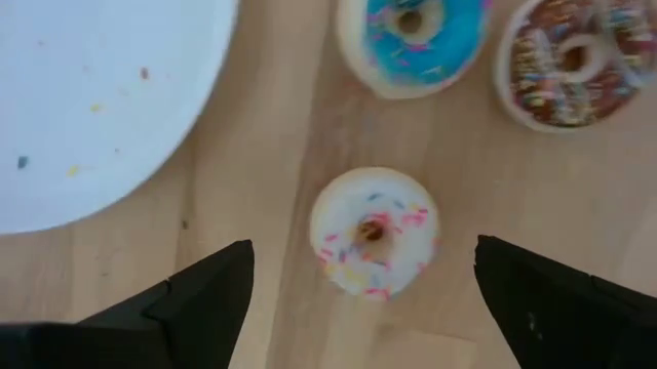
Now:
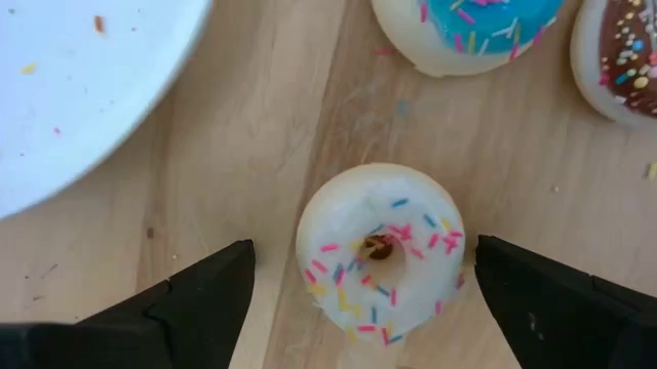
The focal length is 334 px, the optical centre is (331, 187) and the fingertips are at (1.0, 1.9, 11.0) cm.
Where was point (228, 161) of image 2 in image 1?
[241, 170]
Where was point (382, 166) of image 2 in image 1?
[368, 170]
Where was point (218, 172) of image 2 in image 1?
[234, 179]
